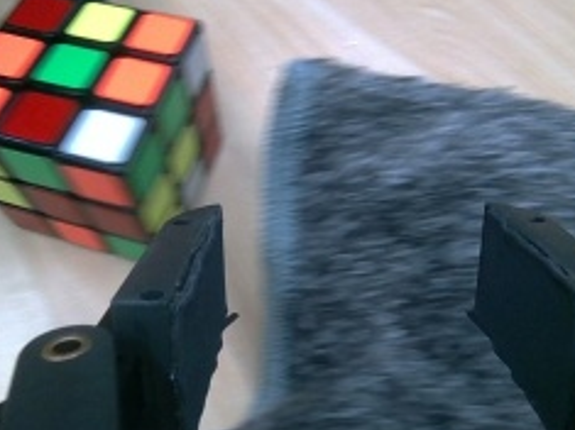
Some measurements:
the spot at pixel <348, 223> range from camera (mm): 149
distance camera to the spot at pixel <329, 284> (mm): 151
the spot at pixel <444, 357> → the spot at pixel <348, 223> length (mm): 44
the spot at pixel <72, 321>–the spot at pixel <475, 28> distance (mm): 205
